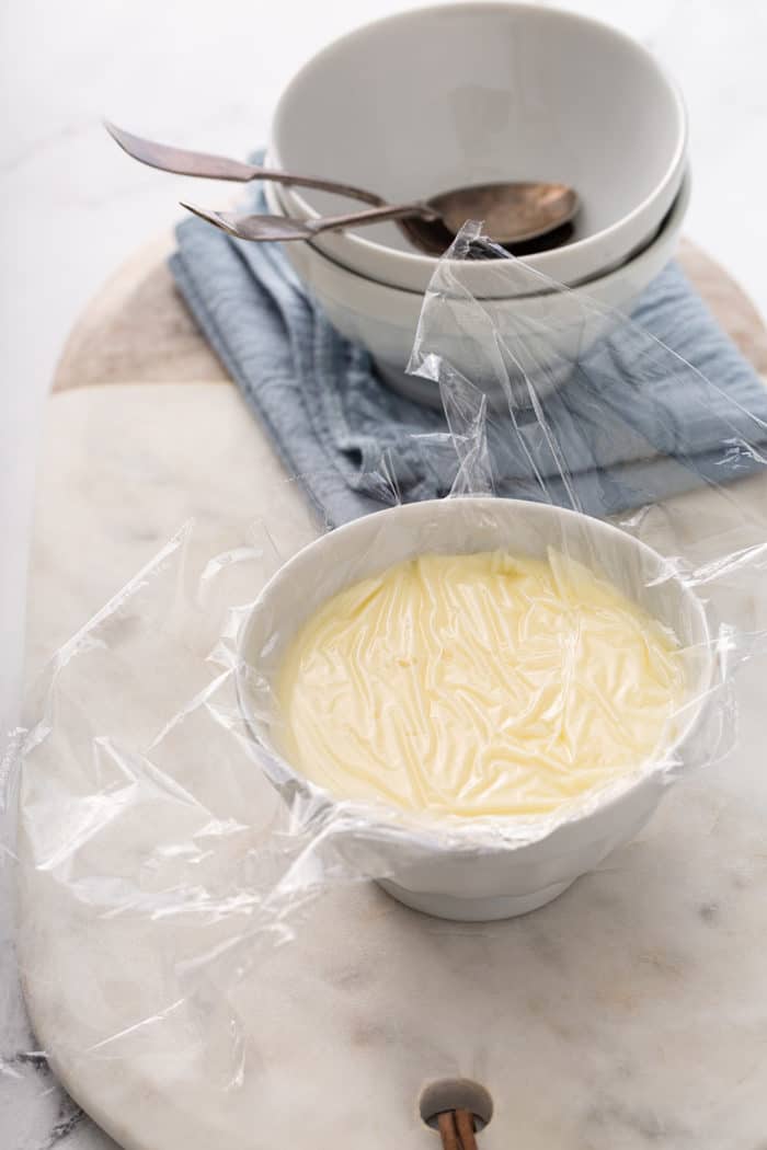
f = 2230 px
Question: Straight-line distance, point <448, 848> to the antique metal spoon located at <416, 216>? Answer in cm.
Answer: 30.7 centimetres

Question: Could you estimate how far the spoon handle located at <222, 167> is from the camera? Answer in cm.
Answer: 78.0 centimetres

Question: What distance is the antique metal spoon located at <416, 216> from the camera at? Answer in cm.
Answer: 81.6 centimetres

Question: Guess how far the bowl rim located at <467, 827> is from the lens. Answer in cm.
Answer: 60.6 centimetres

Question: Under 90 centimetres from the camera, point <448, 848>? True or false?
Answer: true

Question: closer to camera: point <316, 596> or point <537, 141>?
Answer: point <316, 596>

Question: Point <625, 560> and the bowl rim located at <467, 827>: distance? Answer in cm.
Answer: 10.3 centimetres

